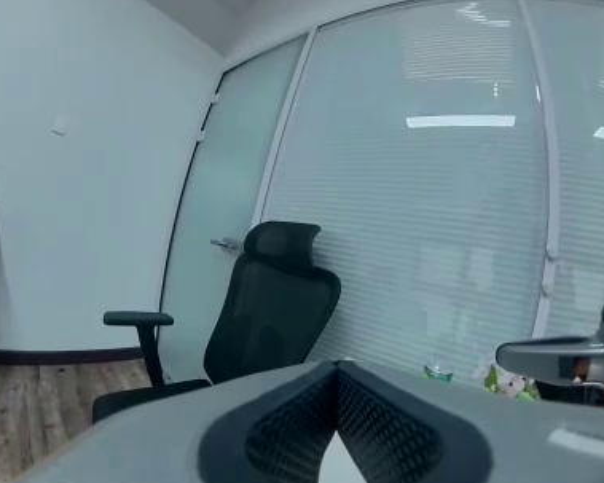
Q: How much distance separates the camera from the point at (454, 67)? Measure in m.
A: Somewhere near 0.68 m.
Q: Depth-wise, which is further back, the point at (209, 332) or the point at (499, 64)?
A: Probably the point at (209, 332).
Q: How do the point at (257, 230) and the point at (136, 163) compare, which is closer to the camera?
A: The closer one is the point at (257, 230).
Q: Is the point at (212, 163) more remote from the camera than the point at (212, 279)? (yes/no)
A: Yes
